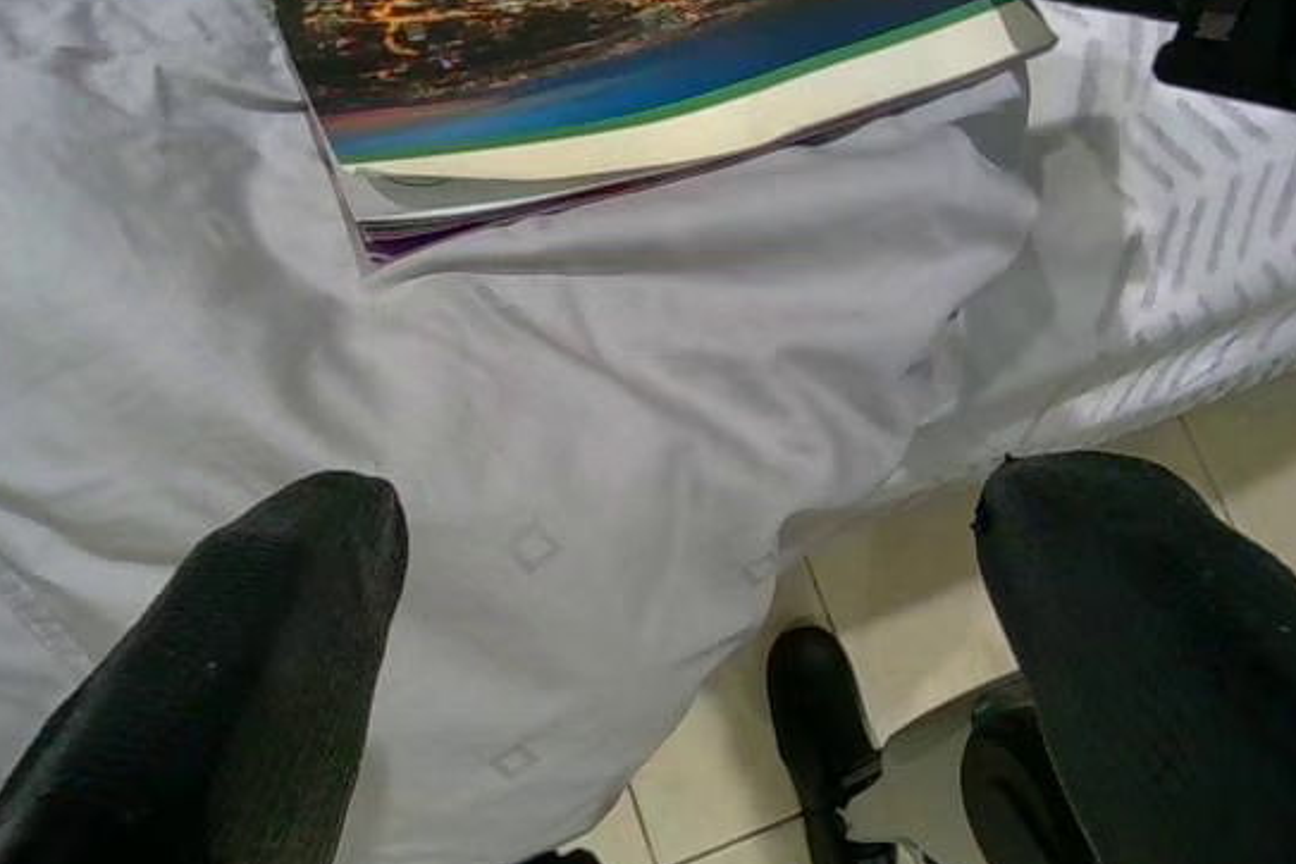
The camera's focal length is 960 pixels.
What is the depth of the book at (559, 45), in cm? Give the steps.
Physical span ≈ 21.3 cm
Edges: (289, 45), (1046, 45)
Span in pixels = 1046 - 289 = 757 px
Distance = focal length · physical span / span in pixels = 960 · 21.3 / 757 = 27.0 cm
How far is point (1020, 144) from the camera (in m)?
0.274
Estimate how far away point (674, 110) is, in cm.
26.2
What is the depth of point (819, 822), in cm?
71.3
